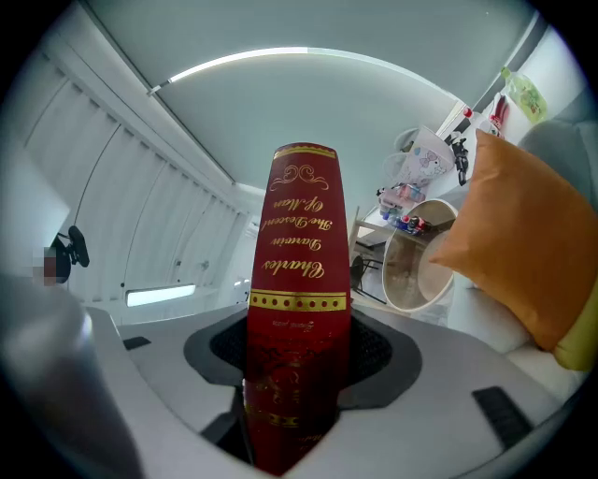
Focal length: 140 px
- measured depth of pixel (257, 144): 111.1 centimetres
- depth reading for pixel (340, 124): 70.2 centimetres
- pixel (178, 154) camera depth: 120.3 centimetres
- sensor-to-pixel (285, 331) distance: 7.3 centimetres
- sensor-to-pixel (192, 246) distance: 214.3 centimetres
